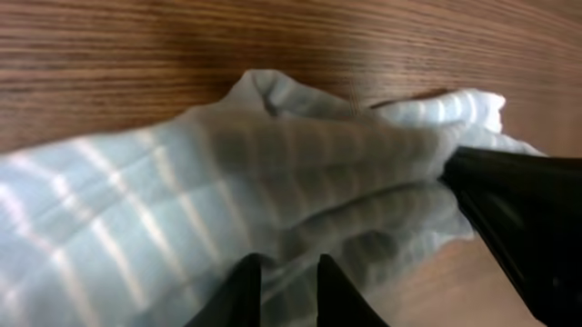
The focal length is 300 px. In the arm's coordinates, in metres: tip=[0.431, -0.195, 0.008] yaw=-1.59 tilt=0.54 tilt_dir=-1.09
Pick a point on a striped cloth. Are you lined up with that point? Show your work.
Striped cloth: at (287, 176)
Where the gripper would land: (270, 248)
Error right in the picture ≈ 0.006 m
Error up in the picture ≈ 0.026 m
Picture right, in the arm's axes = (cos(yaw), sin(yaw)) = (cos(-1.59), sin(-1.59)) = (-0.019, -1.000)
Picture up, in the arm's axes = (-sin(yaw), cos(yaw)) = (1.000, -0.019)
Move = error right × picture right + error up × picture up = 0.006 × (-0.019, -1.000) + 0.026 × (1.000, -0.019) = (0.026, -0.006) m
Target = tip + move = (0.431, -0.195) + (0.026, -0.006) = (0.457, -0.201) m
Distance to move = √(0.026² + (-0.006)²) = 0.027 m
Lined up (within 0.02 m)? 0.027 ≥ 0.02, so no
